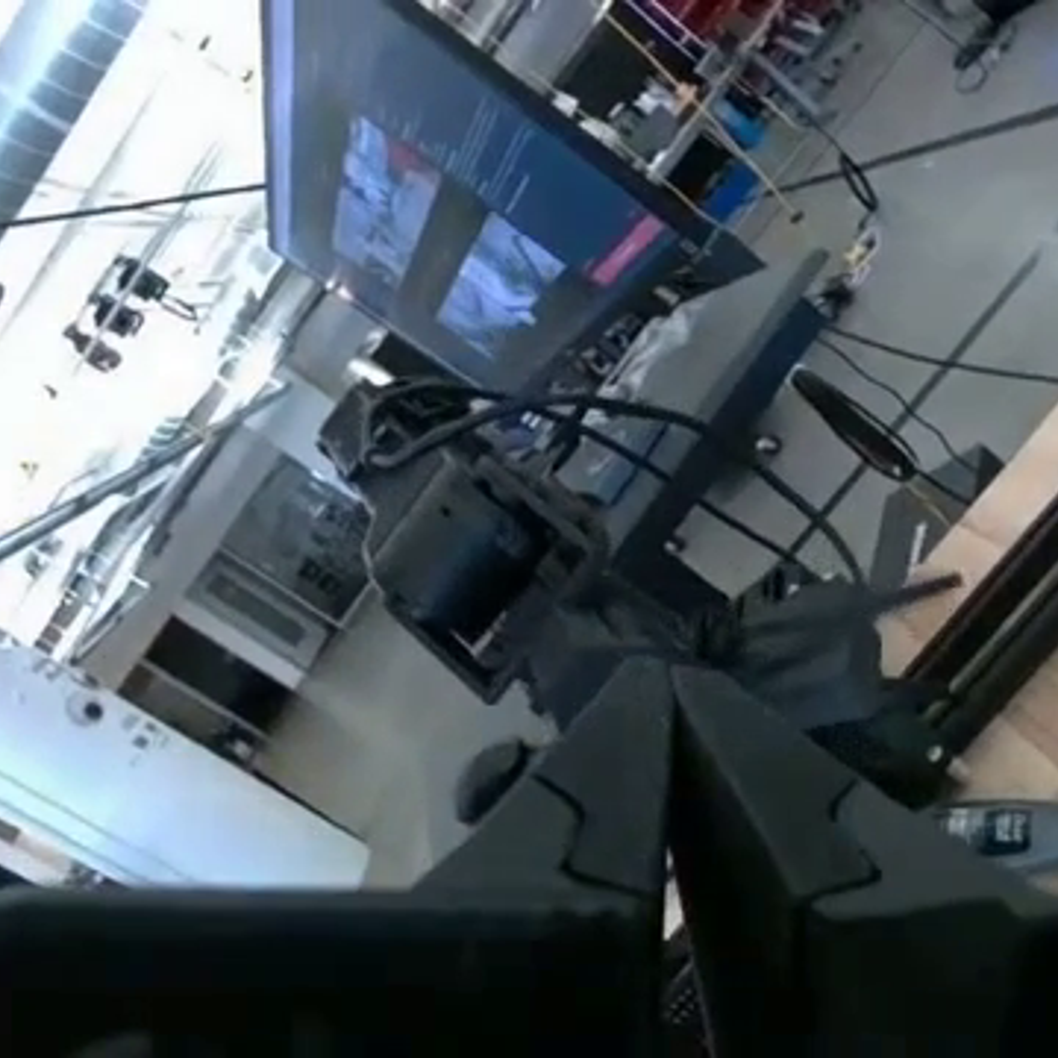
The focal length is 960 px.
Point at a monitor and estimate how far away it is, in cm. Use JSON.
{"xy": [474, 221], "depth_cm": 97.1}
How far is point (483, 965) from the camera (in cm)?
3.4
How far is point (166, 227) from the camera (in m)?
4.10
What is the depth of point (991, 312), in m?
2.77
